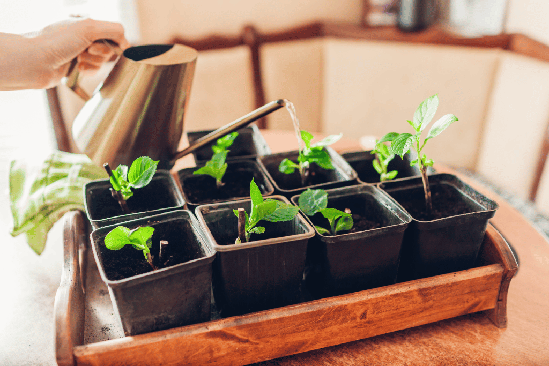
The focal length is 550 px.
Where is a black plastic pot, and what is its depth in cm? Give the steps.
Pixel: (163, 283)
Edge pixels: (133, 335), (190, 211)
Size in the image = sqrt((190 - 133)^2 + (335 - 211)^2) = 136 px
True size ≈ 10.6 cm
Distance = focal length * true size / size in the image = 550 * 10.6 / 136 = 42.9 cm
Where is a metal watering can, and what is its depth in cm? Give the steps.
Pixel: (144, 107)
Edge pixels: (73, 122), (281, 99)
Size in the image = sqrt((281 - 73)^2 + (122 - 99)^2) = 209 px
True size ≈ 22.1 cm
Distance = focal length * true size / size in the image = 550 * 22.1 / 209 = 58.2 cm
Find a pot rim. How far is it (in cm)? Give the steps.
Pixel: (161, 271)
Edge pixels: (96, 263), (208, 241)
Size in the image = sqrt((208 - 96)^2 + (263 - 241)^2) = 114 px
True size ≈ 8.6 cm
Distance = focal length * true size / size in the image = 550 * 8.6 / 114 = 41.5 cm
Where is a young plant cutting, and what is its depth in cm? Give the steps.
Pixel: (414, 139)
Edge pixels: (428, 97), (428, 215)
Size in the image = 215 - 97 = 118 px
True size ≈ 10.4 cm
Distance = focal length * true size / size in the image = 550 * 10.4 / 118 = 48.5 cm
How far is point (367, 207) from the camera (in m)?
0.528
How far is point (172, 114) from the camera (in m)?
0.589
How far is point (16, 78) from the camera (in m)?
0.603
